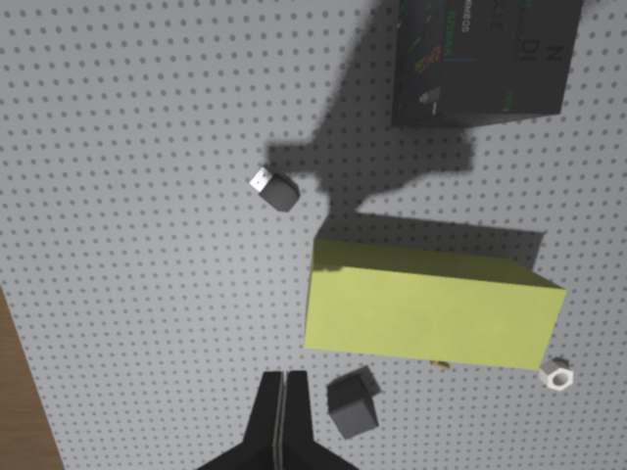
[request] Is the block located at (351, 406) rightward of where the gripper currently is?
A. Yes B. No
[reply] A. Yes
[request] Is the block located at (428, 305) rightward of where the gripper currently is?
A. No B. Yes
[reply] B. Yes
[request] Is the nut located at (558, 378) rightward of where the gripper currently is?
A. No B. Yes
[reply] B. Yes
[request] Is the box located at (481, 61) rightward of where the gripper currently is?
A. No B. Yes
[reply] B. Yes
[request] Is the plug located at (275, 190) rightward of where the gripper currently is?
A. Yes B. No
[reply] B. No
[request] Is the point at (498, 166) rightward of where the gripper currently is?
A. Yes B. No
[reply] A. Yes
